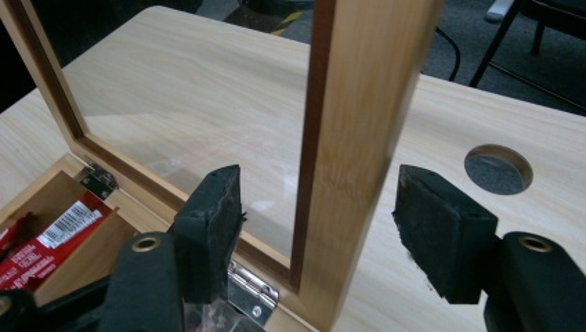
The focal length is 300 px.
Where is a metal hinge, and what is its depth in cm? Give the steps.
Pixel: (253, 296)
Edges: (238, 308), (257, 278)
Span in the image = √((257 − 238)² + (308 − 278)²) = 36 px
Actual span ≈ 1.8 cm
Distance from the camera = focal length × actual span / span in the image = 300 × 1.8 / 36 = 15.0 cm
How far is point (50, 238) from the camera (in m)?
0.200
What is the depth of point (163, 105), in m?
0.354
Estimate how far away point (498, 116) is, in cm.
27.5
